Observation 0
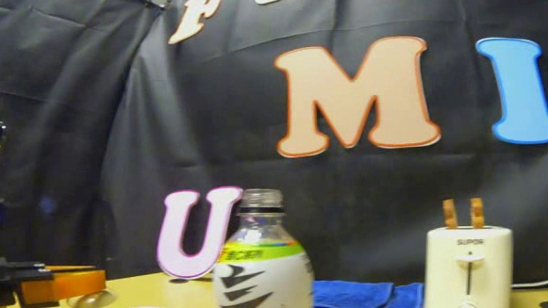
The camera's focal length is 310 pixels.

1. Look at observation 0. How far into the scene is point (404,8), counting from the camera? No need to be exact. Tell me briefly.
Looks like 67 centimeters.
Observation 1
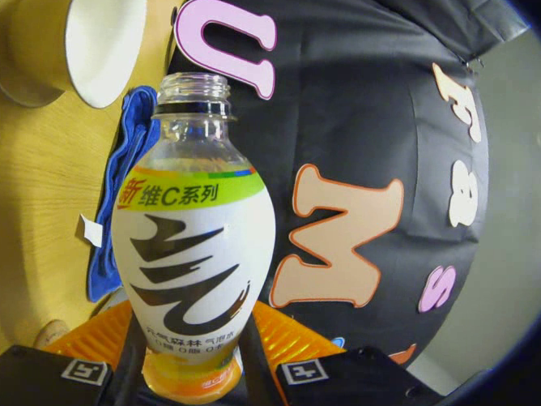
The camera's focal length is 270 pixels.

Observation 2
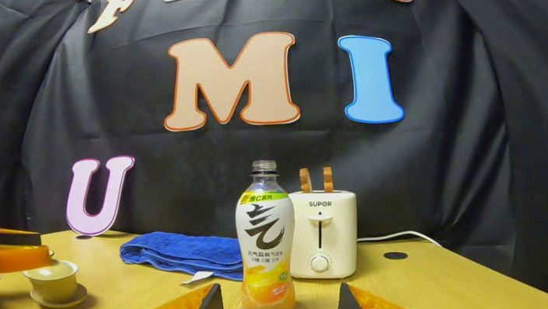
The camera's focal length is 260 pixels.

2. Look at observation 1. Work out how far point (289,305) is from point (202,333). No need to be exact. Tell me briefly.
58 centimeters
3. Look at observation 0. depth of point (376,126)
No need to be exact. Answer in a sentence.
Point (376,126) sits about 64 centimeters away.
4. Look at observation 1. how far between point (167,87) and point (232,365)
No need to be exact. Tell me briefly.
Around 15 centimeters.
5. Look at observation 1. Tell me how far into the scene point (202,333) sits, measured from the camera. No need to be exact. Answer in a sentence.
The depth is 8 centimeters.
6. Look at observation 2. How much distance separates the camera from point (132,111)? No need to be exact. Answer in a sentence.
It's roughly 71 centimeters from the lens.
